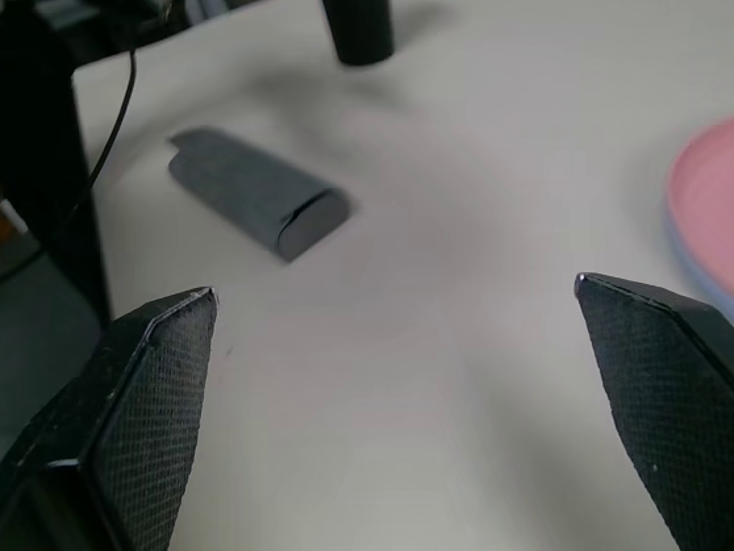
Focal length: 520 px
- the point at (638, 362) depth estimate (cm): 8.3
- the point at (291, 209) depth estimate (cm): 33.6
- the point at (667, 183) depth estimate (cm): 30.2
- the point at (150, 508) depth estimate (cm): 6.7
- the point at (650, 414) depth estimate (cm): 8.0
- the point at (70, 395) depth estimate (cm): 6.2
